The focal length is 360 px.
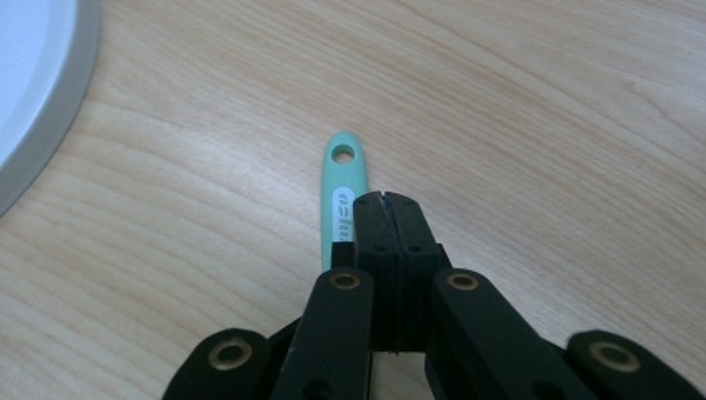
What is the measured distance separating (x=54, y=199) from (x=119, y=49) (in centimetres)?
6.5

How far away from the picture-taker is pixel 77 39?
0.450 ft

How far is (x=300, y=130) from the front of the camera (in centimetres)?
13.0

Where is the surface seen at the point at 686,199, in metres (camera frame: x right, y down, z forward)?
(0.107, 0.000, 0.115)

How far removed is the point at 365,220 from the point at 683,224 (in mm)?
104

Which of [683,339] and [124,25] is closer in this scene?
[683,339]

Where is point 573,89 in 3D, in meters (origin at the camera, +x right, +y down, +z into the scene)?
(0.080, -0.040, 0.129)

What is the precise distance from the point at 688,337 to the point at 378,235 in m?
0.098

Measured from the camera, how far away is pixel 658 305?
0.106 m

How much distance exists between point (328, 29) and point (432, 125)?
5.8 centimetres

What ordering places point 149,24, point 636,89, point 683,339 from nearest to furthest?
point 683,339
point 636,89
point 149,24

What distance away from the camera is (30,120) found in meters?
0.125

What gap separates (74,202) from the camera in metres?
0.127

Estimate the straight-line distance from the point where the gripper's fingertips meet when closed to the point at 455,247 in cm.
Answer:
2.6

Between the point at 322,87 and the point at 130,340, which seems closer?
the point at 130,340

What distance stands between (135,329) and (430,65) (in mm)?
135

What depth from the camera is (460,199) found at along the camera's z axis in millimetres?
120

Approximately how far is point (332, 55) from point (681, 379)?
0.131 meters

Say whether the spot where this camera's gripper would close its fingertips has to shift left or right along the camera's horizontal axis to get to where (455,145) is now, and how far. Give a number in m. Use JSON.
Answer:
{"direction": "right", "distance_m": 0.027}

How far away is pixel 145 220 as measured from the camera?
124mm

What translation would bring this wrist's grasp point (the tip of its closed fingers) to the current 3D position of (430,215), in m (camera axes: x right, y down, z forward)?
(0.017, -0.001, 0.006)

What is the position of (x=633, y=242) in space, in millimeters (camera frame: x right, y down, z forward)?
(88, 13, 112)

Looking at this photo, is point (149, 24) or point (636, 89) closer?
point (636, 89)

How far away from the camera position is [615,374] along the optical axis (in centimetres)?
5.1

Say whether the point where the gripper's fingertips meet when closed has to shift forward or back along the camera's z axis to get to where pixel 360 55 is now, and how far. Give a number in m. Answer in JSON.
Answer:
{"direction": "forward", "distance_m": 0.026}

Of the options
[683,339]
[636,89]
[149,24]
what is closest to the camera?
[683,339]

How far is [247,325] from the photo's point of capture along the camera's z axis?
111 mm
